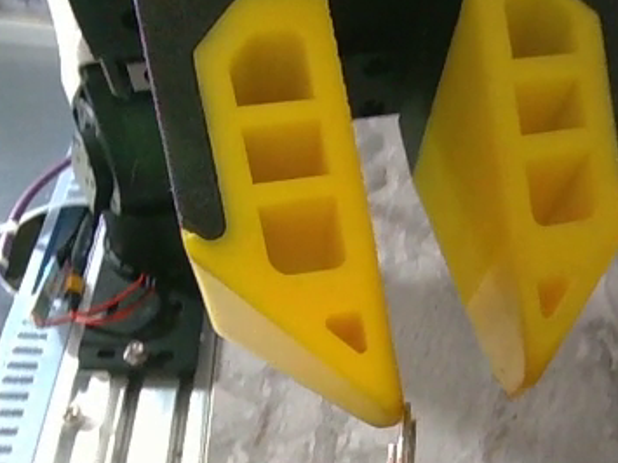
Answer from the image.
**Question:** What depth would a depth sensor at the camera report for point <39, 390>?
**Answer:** 40.9 cm

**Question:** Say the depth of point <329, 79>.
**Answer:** 9.9 cm

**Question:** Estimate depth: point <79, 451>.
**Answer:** 38.4 cm

